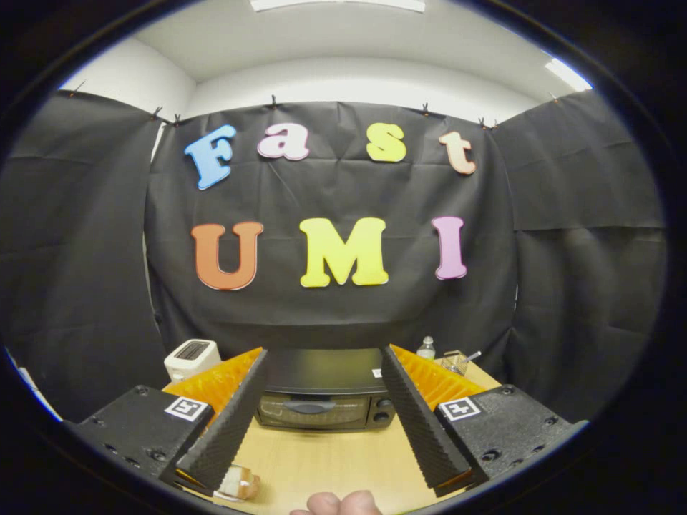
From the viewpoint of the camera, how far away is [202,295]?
0.785m

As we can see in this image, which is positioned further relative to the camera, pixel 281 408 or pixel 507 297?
pixel 507 297

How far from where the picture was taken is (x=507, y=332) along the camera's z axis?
936 mm

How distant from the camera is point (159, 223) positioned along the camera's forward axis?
0.724 m

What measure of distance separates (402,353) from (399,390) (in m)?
0.034

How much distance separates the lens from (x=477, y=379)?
1.936ft

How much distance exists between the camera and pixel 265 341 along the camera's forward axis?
0.811 metres

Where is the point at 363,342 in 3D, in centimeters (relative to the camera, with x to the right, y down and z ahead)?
(8.4, 38.3, 85.3)

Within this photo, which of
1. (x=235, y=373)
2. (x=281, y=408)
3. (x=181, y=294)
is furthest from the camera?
(x=181, y=294)

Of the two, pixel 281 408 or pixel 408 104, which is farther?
pixel 408 104

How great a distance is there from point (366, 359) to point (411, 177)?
79.5 cm

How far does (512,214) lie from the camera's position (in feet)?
3.077

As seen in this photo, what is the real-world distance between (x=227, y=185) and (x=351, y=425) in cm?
101.2

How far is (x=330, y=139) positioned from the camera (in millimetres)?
841

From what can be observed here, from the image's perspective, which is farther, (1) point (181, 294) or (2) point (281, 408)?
(1) point (181, 294)

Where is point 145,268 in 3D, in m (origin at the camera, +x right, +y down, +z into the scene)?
(-0.875, 0.053, 0.739)

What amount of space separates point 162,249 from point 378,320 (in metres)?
0.940

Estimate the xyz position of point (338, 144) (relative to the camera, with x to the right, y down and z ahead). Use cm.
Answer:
(-1.5, -53.6, 84.3)

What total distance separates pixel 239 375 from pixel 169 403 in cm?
5.1

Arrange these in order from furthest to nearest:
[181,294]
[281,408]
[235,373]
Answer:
[181,294]
[281,408]
[235,373]

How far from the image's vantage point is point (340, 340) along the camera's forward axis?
2.762 ft

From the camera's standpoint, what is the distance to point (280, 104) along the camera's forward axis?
0.805 meters

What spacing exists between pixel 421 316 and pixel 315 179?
29.72 inches
